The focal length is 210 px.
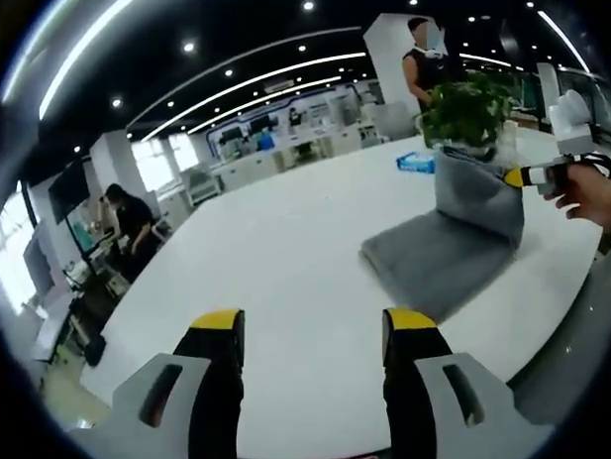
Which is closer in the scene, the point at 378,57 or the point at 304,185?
the point at 304,185

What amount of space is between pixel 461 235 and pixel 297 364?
1.075ft

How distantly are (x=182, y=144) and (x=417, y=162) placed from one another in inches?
239.15

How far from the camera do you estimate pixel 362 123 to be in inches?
108.26

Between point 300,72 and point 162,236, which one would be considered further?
point 300,72

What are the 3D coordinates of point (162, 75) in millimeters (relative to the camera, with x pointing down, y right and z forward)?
(-2431, -2327, 2085)

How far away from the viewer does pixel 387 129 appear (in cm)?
221.3

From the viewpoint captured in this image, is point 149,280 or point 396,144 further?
point 396,144

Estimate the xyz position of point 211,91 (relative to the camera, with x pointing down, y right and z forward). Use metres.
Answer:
(-3.140, -2.195, 3.718)

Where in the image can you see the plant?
(466, 113)

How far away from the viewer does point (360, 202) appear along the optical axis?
0.528 m

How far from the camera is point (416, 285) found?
252 millimetres

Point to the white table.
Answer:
(281,250)

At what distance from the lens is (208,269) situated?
18.62 inches

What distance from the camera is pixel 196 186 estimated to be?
2459 millimetres

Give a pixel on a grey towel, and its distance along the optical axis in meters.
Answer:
(442,252), 0.279 meters

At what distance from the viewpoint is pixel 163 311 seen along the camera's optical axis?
0.362 metres

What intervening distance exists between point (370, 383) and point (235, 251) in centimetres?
43.6

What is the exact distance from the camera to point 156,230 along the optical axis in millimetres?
1624

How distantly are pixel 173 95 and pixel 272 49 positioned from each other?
2176 millimetres
